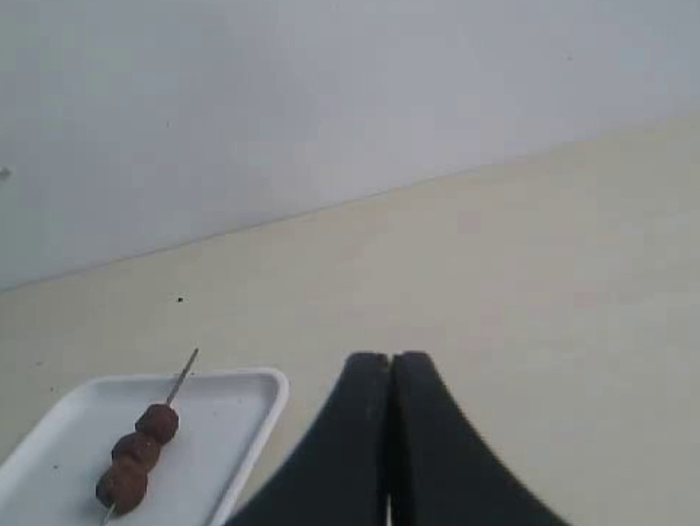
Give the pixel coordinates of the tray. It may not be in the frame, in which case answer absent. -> column 214, row 452
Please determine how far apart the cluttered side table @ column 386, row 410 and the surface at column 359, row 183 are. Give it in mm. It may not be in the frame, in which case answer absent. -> absent
